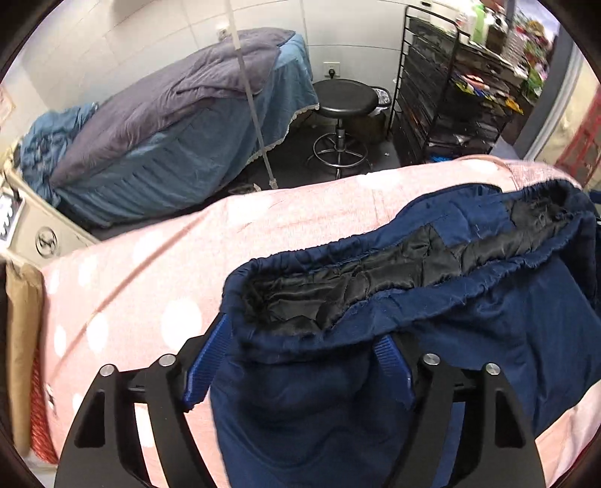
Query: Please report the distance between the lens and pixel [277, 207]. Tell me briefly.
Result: Its depth is about 33.3cm.
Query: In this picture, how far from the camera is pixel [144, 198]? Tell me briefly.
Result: The camera is 98.7cm from pixel [144, 198].
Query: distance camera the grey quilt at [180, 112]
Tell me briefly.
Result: The grey quilt at [180, 112] sits about 55.5cm away.
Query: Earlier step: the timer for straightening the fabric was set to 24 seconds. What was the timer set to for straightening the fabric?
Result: 24 seconds
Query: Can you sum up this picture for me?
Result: A two-fingered gripper is at the edge of a navy blue padded fabric item with a dark lining, which lies on a pink spotted cloth in a cluttered room.
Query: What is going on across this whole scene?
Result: Black gripper fingers with blue pads reach toward a navy fabric item spread on a pink cloth with pale spots. Behind it are a bed-like surface draped in blue and grey covers, a round black stool and a black rack full of small items. The walls at the back are white and tiled.
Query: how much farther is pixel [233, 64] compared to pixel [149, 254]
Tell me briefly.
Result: Around 16.0cm, I think.
